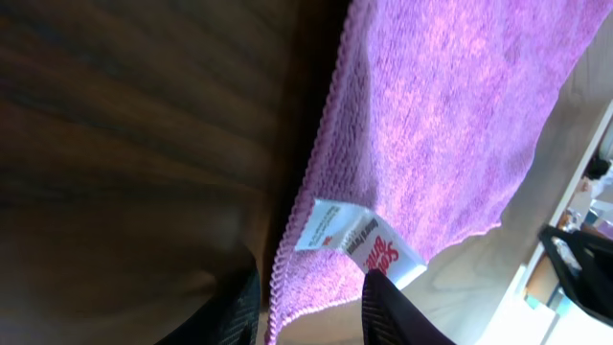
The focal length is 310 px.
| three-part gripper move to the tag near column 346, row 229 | right: 1.3 centimeters, then up: 0.8 centimeters, then forward: 1.6 centimeters |
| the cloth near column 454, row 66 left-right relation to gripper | right |
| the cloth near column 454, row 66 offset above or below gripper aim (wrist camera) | up: 5.5 centimeters |
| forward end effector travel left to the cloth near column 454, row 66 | 6.3 centimeters |
